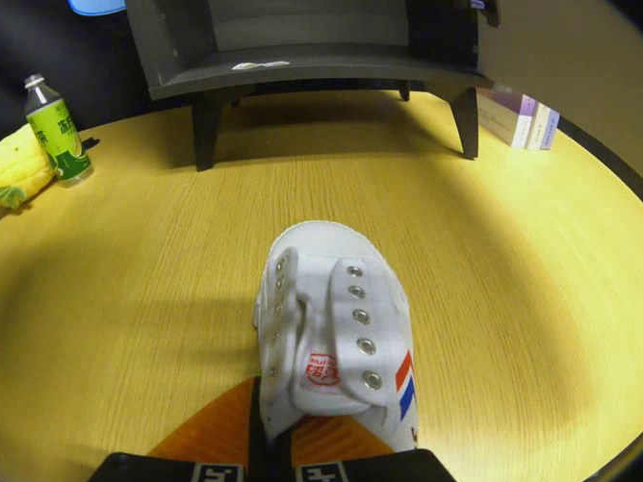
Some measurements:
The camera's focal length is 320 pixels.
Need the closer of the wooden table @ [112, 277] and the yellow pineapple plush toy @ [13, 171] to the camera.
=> The wooden table, I think.
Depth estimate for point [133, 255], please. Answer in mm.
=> Somewhere near 235 mm.
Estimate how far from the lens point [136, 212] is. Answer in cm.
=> Close to 27.7 cm.
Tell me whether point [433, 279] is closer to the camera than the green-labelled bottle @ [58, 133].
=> yes
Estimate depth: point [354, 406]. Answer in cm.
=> It's roughly 9.6 cm from the lens.
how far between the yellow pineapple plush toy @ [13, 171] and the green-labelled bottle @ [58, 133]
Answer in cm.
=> approx 10.4 cm
